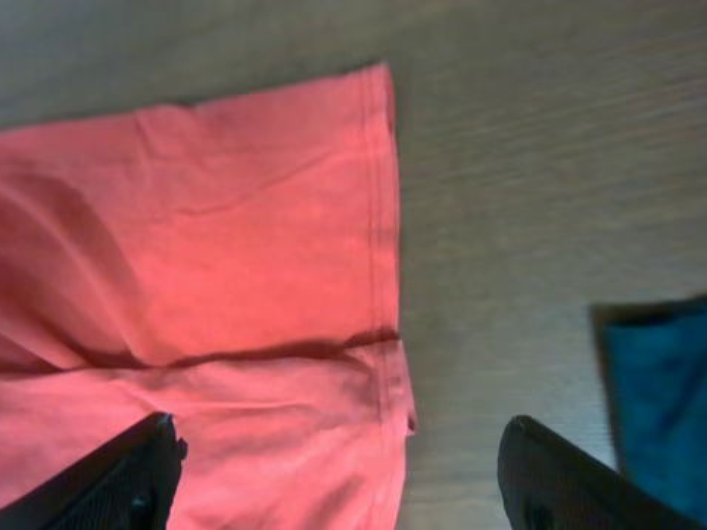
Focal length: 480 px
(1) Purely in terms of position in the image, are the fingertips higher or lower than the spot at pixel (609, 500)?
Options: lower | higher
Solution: higher
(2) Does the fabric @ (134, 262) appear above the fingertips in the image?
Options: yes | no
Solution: yes
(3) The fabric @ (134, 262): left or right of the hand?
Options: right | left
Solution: left
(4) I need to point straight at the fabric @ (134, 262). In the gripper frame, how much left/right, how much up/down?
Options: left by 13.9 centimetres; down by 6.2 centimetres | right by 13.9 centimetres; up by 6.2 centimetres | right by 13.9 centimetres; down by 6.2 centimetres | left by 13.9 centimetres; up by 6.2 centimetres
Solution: left by 13.9 centimetres; down by 6.2 centimetres
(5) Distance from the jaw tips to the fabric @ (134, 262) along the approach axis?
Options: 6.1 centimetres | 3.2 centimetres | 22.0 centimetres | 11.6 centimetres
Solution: 22.0 centimetres
